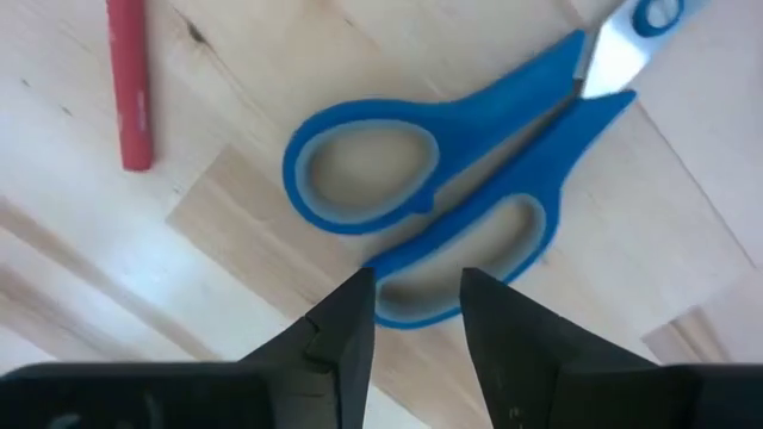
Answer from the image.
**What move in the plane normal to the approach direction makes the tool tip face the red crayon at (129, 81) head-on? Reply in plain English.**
You'd go 8.3 cm to the left and 5.3 cm up.

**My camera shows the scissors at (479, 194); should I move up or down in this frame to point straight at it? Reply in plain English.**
That's a move up.

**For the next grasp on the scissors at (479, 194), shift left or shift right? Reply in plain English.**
Right, judging by the image.

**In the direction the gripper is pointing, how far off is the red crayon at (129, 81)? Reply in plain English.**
About 2.0 cm, forward only.

